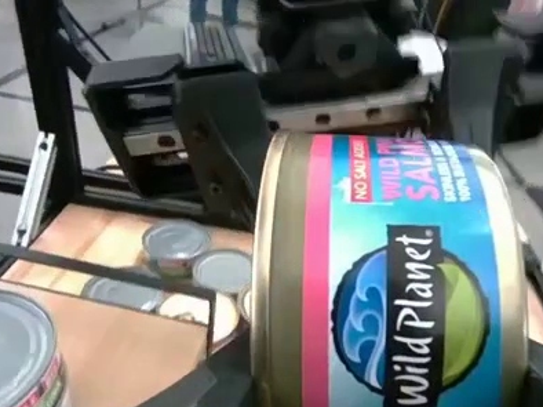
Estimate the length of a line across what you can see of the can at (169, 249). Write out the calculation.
Real size ~ 7.8 cm
Edges: (144, 249), (208, 249)
Apparent size = 208 - 144 = 64 px
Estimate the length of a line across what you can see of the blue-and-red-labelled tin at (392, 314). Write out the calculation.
Real size ~ 4.3 cm
Edges: (252, 314), (524, 314)
Apparent size = 524 - 252 = 272 px
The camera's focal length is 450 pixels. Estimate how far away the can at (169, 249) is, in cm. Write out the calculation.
Distance from the camera = focal length * real size / apparent size = 450 * 7.8 / 64 = 54.8 cm
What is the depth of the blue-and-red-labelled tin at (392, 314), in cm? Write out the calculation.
Distance from the camera = focal length * real size / apparent size = 450 * 4.3 / 272 = 7.1 cm
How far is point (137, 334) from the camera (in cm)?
31.3
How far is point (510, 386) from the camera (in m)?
0.074
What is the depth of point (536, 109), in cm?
19.8
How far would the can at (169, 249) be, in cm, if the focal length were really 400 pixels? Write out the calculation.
Distance from the camera = focal length * real size / apparent size = 400 * 7.8 / 64 = 48.8 cm
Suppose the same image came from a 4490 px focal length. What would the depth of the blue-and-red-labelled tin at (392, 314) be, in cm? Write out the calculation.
Distance from the camera = focal length * real size / apparent size = 4490 * 4.3 / 272 = 71.0 cm
